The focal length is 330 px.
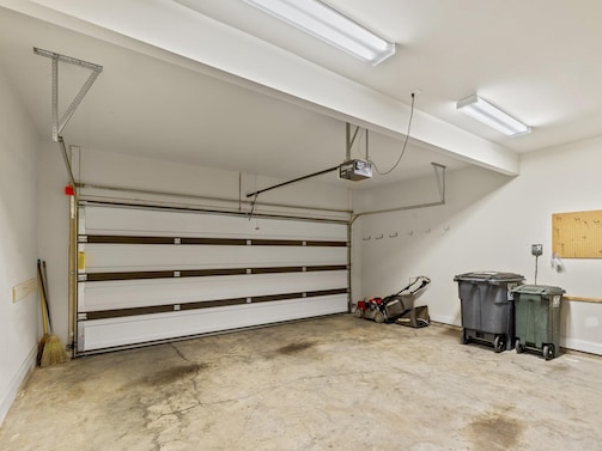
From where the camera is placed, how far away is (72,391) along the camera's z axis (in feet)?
10.7

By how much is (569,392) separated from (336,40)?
358 cm

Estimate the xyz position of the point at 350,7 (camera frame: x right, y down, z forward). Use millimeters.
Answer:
(310, -1320, 2004)

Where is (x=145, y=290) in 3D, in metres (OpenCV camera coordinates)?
(-2.21, 0.94, 4.97)

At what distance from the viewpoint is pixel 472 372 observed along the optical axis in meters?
3.29

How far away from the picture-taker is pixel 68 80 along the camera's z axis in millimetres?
2946

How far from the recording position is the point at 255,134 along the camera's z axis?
13.2ft

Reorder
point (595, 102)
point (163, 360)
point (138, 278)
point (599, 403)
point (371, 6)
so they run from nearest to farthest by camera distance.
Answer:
point (371, 6)
point (599, 403)
point (595, 102)
point (163, 360)
point (138, 278)

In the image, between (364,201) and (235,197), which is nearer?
(235,197)

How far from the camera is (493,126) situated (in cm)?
361

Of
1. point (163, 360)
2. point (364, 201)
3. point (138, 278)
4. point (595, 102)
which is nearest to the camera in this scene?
point (595, 102)

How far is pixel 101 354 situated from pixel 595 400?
5475 mm

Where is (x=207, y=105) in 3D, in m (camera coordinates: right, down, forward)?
(-0.89, -1.16, 3.34)

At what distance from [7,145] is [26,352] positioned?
82.6 inches

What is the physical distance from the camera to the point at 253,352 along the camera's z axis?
434cm

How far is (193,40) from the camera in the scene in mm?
2129

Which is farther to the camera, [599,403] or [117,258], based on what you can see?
[117,258]

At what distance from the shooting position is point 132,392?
3160 mm

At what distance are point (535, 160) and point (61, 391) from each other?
20.6ft

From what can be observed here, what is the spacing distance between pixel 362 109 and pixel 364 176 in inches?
29.6

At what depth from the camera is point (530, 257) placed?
4.43m

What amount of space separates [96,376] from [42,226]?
2035mm

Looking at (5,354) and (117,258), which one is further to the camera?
(117,258)
